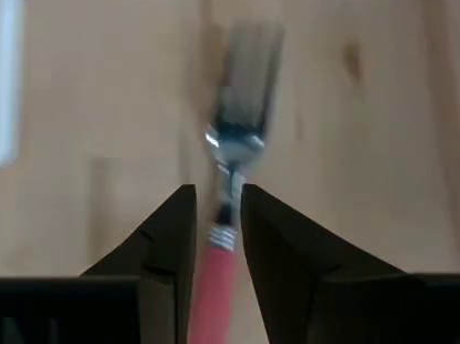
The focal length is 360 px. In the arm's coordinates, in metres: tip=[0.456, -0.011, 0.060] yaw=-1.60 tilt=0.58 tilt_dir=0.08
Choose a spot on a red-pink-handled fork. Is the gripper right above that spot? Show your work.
Red-pink-handled fork: at (221, 155)
Going straight down, the gripper lands at: (223, 207)
Gap right in the image ≈ -0.001 m
Gap up in the image ≈ 0.023 m
Image right, in the arm's axes = (cos(yaw), sin(yaw)) = (cos(-1.60), sin(-1.60)) = (-0.029, -1.000)
Image up, in the arm's axes = (-sin(yaw), cos(yaw)) = (1.000, -0.029)
Move = gap right × image right + gap up × image up = -0.001 × (-0.029, -1.000) + 0.023 × (1.000, -0.029) = (0.023, 0.000) m
New position = tip + move = (0.456, -0.011) + (0.023, 0.000) = (0.479, -0.011) m
Length of the move = √(0.023² + 0.000²) = 0.023 m
Lined up (within 0.02 m)? 0.023 ≥ 0.02, so no
